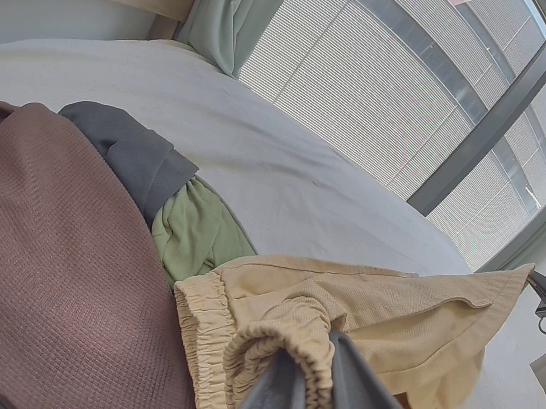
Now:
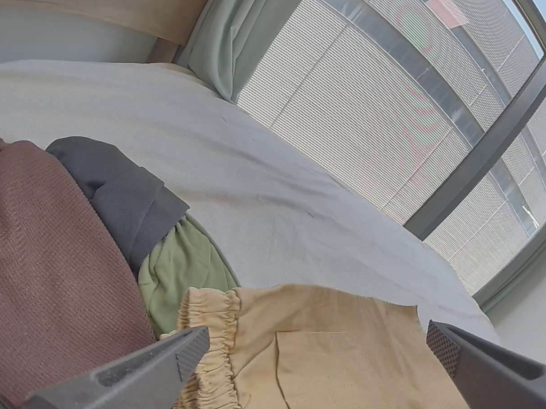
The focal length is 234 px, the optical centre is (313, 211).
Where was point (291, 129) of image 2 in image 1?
[293, 105]
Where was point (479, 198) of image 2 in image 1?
[481, 176]
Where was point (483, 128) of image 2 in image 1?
[487, 107]
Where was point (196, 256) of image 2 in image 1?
[207, 210]
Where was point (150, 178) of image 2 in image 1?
[161, 139]
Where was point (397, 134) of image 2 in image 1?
[400, 110]
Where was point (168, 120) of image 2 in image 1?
[172, 92]
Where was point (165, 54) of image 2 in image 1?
[165, 31]
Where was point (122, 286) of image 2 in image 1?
[136, 236]
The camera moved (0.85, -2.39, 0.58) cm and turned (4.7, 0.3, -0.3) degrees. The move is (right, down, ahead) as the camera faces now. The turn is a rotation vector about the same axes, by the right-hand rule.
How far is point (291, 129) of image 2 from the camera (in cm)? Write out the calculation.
Same point in image 1: (293, 105)
Lens distortion: too large to triangulate
Depth: about 111.6 cm
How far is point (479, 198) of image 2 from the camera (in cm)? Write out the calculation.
Same point in image 1: (481, 176)
Lens distortion: too large to triangulate
Depth: about 136.7 cm
